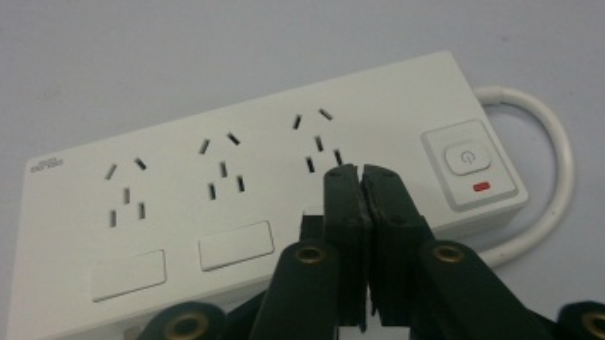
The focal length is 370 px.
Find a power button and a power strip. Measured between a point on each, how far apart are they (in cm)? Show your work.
Power button: pixel (469, 154), depth ≈ 15.6 cm
Power strip: pixel (164, 207), depth ≈ 15.9 cm
Offset in the image plane ≈ 13.1 cm
Depth offset = 15.9 - 15.6 = 0.3 cm
Straight-line distance = √(offset in the image plane² + depth offset²) = √(13.1² + 0.3²) = 13.1 cm
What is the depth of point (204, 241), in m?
0.150
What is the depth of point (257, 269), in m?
0.145
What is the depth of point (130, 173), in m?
0.168
